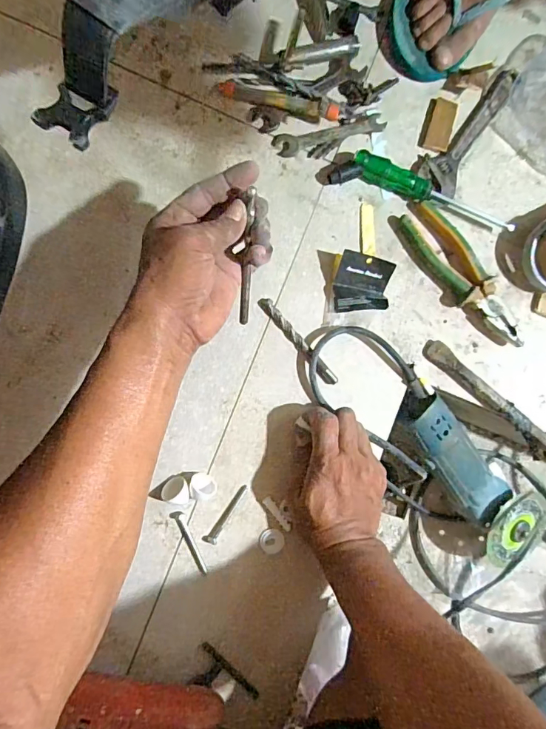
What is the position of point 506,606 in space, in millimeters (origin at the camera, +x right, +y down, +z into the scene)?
(324, 336, 613)

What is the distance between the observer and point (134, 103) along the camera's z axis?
0.484 metres

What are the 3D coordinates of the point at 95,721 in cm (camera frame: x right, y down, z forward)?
(-15.2, 30.6, 37.9)

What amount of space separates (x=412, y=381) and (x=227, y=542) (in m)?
0.261

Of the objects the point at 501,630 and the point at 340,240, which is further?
the point at 501,630

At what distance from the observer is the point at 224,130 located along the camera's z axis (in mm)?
499

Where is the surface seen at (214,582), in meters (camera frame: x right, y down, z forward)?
(-0.060, 0.225, 0.457)

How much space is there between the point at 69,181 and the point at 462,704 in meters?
0.556

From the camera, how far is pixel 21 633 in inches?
9.31

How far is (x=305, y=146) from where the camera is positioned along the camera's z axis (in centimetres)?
50.1

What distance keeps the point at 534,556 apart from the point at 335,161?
594 millimetres

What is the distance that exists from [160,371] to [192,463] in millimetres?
168

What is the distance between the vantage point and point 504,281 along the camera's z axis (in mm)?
513

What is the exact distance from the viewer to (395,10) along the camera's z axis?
0.511 m

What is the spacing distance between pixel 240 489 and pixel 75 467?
221mm

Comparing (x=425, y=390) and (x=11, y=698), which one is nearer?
(x=11, y=698)

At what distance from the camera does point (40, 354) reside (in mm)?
453

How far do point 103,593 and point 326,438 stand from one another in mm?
229

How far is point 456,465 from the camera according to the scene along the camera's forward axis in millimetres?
521

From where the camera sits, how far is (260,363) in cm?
48.0

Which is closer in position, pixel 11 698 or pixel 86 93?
pixel 11 698

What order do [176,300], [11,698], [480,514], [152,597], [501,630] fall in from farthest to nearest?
[501,630] > [480,514] > [152,597] > [176,300] > [11,698]

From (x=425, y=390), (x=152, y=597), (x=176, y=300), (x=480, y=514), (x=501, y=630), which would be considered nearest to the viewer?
(x=176, y=300)
